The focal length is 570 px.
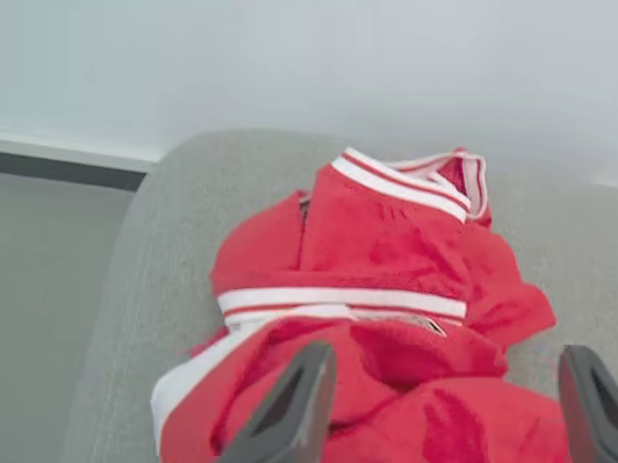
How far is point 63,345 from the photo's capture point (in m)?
0.744

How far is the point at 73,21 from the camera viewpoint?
70.7 cm

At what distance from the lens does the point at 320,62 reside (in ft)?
2.228

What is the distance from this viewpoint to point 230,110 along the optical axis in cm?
74.9

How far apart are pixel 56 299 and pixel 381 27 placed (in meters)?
0.511

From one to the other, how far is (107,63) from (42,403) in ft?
1.261

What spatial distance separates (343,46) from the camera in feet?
2.169

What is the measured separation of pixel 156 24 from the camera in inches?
27.12

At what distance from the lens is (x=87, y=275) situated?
81.2 cm

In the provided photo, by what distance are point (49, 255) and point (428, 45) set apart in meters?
0.548

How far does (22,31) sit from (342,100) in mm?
343

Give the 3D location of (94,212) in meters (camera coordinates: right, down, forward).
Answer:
(-0.288, -0.020, 0.883)

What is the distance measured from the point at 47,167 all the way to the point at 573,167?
0.689 m

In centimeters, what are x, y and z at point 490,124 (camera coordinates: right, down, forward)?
(21.5, -13.2, 68.5)

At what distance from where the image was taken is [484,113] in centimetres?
67.6

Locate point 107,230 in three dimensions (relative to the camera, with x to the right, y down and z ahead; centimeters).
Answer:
(-26.2, 0.4, 84.8)

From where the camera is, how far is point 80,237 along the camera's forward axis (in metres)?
0.853
